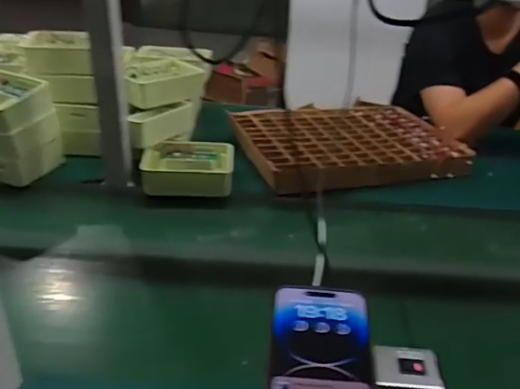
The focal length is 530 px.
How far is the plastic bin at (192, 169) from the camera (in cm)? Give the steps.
Opposite edges: (139, 168), (234, 169)
Physical span ~ 16.2 cm
Span in pixels = sqrt((234 - 139)**2 + (169 - 168)**2) = 95 px
Depth = focal length * physical span / span in pixels = 530 * 16.2 / 95 = 90.4 cm
